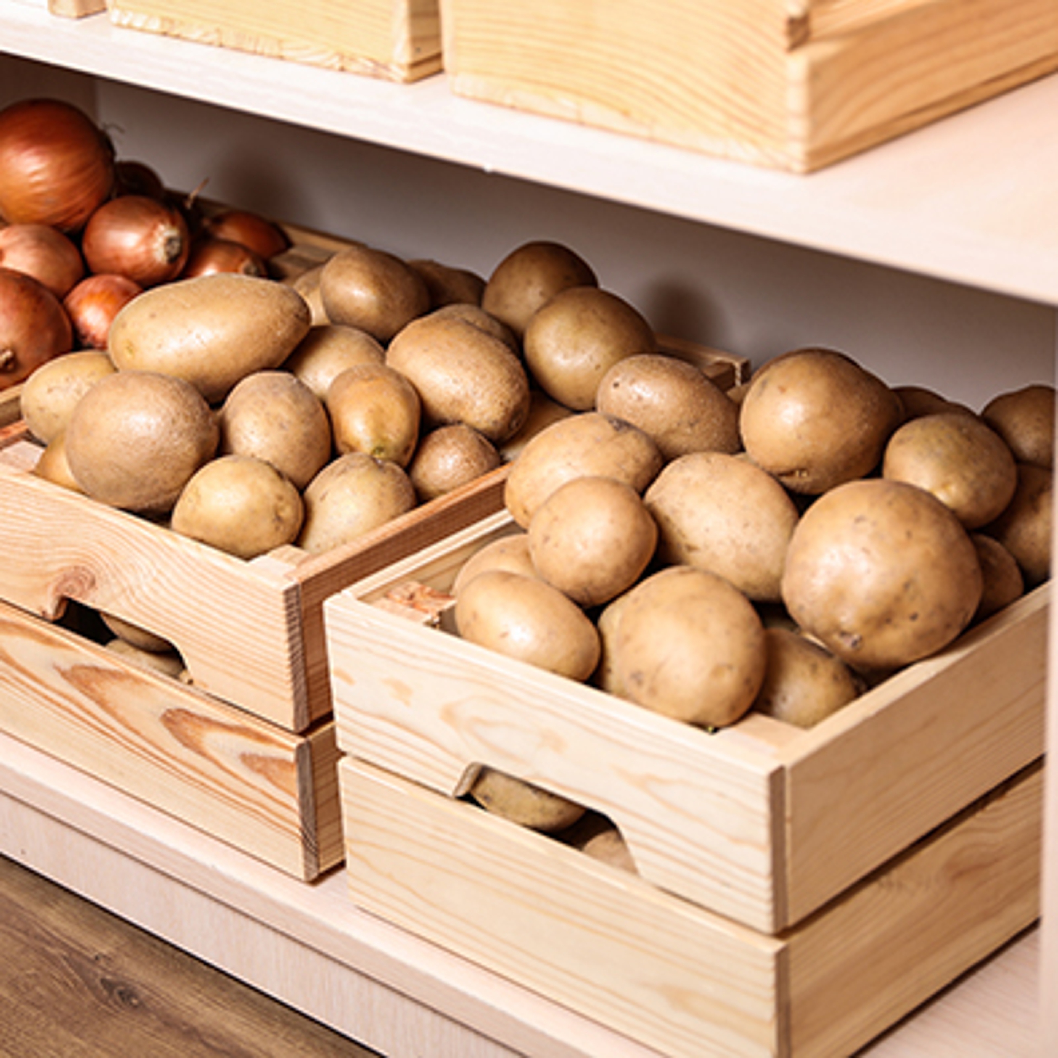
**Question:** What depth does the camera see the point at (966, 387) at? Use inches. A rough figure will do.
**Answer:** 56 in, roughly.

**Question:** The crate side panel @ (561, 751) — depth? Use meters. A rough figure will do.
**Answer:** About 1.14 m.

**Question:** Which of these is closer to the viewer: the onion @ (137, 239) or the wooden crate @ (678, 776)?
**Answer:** I'd say the wooden crate.

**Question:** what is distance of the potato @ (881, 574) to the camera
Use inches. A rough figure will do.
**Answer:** 43 in from the camera.

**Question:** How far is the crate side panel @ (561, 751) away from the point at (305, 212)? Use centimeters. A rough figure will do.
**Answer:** Just about 76 cm.

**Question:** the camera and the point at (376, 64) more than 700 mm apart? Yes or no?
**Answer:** Yes

